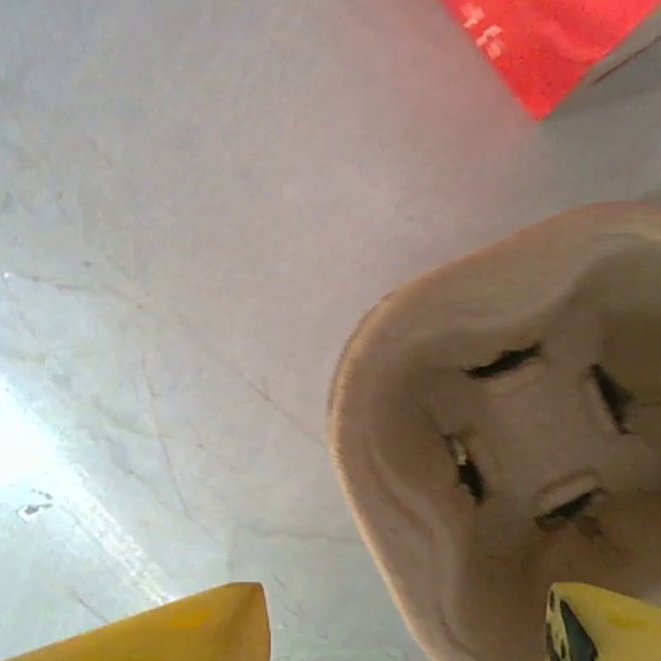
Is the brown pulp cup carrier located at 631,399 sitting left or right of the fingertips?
Right.
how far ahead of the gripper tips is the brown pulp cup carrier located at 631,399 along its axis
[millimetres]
Approximately 94 millimetres.
